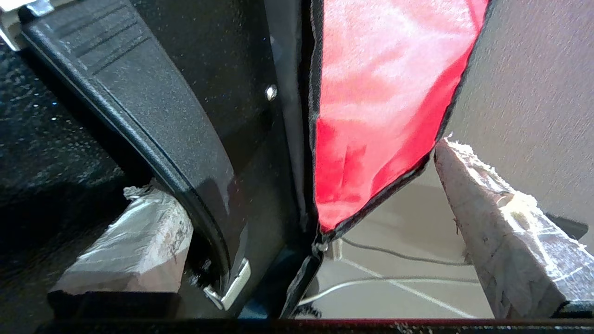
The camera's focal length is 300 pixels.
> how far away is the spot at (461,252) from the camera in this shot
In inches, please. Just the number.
18.9
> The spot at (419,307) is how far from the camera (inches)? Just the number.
25.4
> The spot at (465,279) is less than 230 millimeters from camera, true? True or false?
False
